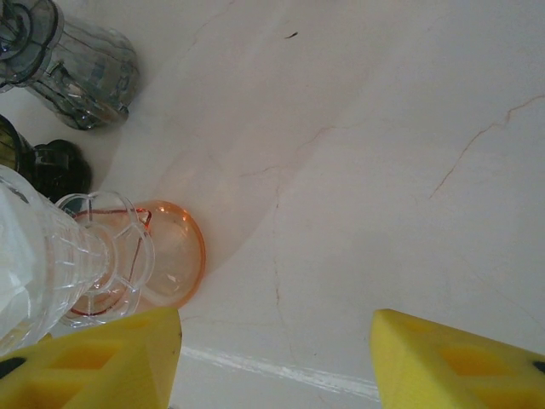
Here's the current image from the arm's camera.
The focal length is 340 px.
Which way is the dripper @ (51, 256) from the gripper, left or right?
Options: left | right
left
Please estimate how far the dripper @ (51, 256) lies ahead of the gripper tips along its pointing axis.
Options: 5.3 cm | 8.2 cm | 3.4 cm
5.3 cm
